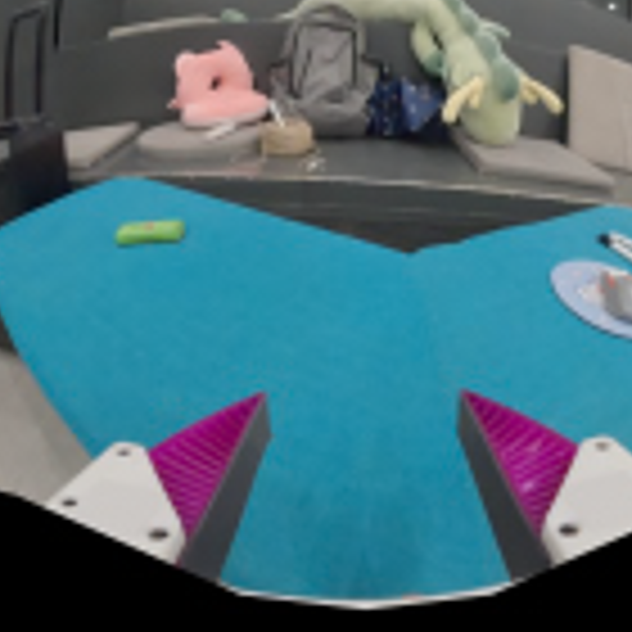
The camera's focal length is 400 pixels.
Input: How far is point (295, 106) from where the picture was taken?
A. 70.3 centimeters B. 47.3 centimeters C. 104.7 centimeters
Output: C
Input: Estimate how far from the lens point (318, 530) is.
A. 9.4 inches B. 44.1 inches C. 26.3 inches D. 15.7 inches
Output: A
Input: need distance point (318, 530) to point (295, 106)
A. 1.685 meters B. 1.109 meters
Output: B
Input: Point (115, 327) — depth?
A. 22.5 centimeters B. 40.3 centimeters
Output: B
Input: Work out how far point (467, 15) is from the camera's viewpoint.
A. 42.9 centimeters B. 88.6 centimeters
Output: B
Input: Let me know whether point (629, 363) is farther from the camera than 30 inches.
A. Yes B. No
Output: B
